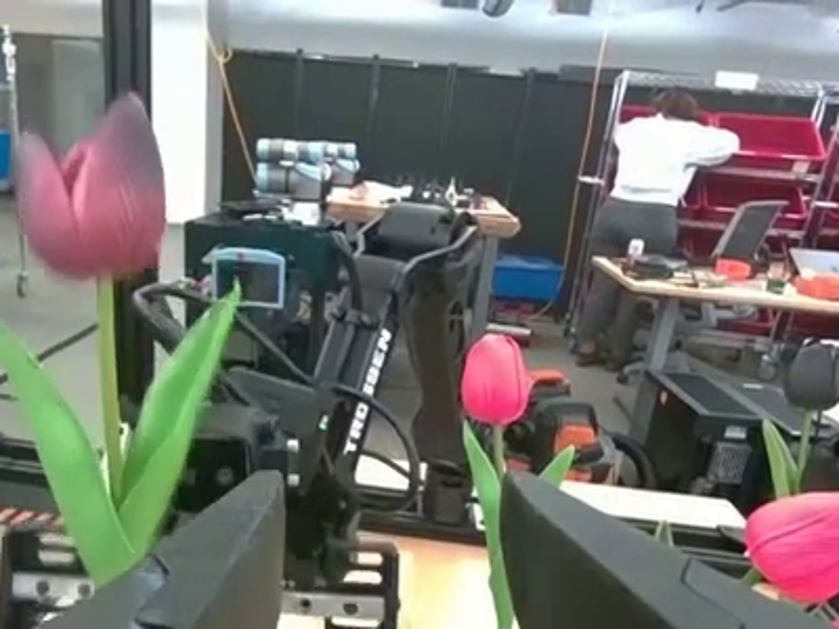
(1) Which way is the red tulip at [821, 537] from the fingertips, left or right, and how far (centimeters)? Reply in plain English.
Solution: The off-center distance of the red tulip at [821, 537] from the gripper centerline is 15.4 cm right.
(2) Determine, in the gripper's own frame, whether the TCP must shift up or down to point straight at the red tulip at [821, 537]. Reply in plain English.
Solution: For pointing at the red tulip at [821, 537], the required vertical shift in the tool frame is down.
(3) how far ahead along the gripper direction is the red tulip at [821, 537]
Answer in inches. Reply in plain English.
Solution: In the gripper's forward direction, the gap from the tips to the red tulip at [821, 537] measures 3.8 in.
